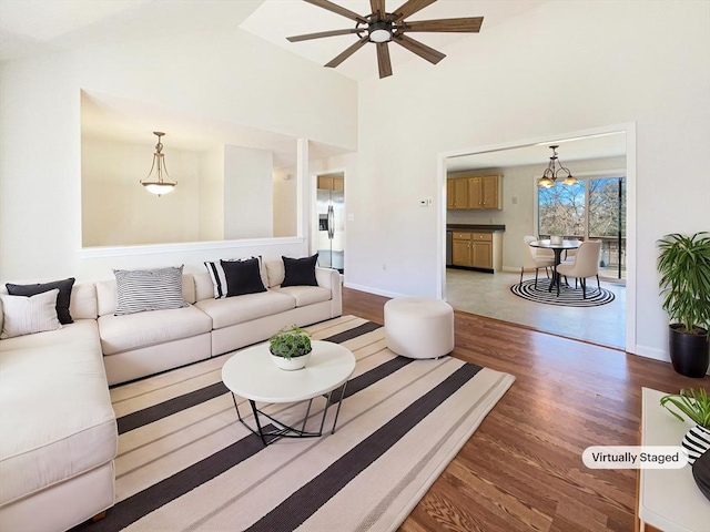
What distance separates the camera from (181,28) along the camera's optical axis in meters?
3.49

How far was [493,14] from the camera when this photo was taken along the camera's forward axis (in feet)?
12.8

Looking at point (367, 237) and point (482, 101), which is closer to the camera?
point (482, 101)

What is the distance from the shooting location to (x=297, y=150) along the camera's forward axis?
511 cm

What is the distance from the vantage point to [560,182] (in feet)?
25.3

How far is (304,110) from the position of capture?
500cm

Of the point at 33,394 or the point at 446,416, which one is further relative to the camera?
the point at 446,416

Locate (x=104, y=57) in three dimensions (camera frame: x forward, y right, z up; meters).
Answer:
(3.26, -2.39, 2.00)

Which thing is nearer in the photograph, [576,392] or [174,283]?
[576,392]

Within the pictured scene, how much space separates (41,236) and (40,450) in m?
2.64

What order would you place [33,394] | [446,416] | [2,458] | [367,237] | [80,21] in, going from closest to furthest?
[2,458], [33,394], [446,416], [80,21], [367,237]

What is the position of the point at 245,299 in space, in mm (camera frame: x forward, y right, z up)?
(3512, -1124, -348)

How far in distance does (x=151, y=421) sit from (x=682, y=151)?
4652 mm

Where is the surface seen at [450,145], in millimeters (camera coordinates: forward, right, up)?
(4688, 1317, 1652)

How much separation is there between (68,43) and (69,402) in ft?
10.4

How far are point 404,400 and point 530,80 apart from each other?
3824 mm

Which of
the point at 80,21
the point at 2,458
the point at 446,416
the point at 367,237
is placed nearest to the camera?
the point at 2,458

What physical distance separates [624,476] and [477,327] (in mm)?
2356

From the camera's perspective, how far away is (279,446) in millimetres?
1952

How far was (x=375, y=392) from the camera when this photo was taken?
2.54 m

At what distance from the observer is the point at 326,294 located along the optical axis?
13.7ft

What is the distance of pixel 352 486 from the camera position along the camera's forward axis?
166 cm

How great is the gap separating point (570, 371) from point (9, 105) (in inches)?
208
